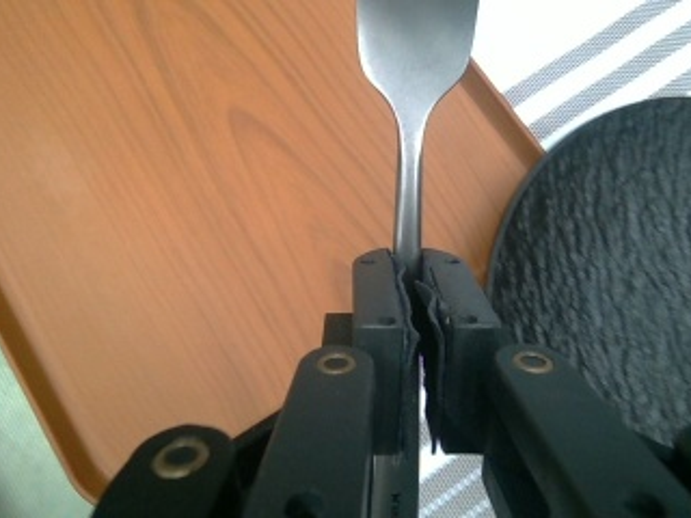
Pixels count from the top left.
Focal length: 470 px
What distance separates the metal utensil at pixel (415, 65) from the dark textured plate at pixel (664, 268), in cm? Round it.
18 cm
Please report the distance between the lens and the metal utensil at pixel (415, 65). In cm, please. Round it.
10 cm
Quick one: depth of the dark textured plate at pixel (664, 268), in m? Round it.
0.22 m
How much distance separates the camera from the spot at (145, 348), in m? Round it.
0.23 m
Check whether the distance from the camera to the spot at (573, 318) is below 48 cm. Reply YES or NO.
YES
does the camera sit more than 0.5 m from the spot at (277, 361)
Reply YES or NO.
NO
